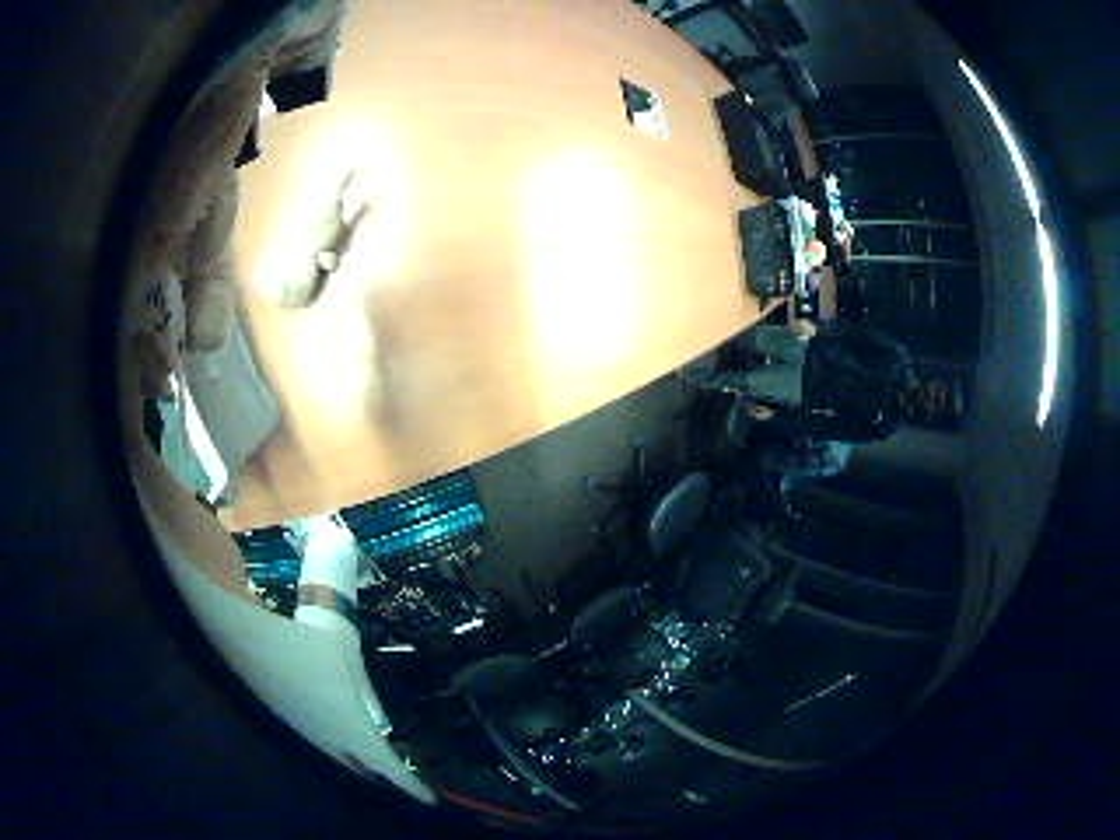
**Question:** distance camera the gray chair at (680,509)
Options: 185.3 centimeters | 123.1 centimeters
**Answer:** 123.1 centimeters

